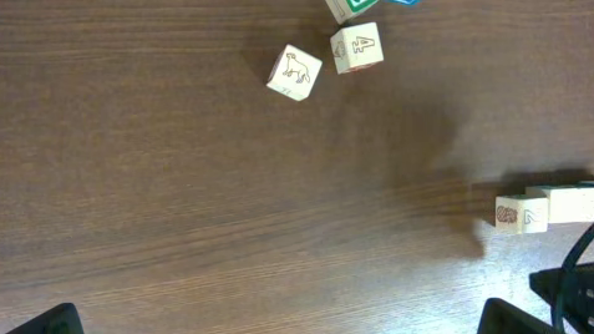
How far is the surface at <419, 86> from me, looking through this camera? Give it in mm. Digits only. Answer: 364
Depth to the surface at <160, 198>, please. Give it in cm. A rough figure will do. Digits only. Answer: 31
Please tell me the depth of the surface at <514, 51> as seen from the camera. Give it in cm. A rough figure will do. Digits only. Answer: 39
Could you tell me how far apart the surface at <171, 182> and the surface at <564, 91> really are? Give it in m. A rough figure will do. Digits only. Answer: 0.38
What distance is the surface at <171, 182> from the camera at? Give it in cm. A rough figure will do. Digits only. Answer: 32
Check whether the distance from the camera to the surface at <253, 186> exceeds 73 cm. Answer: No
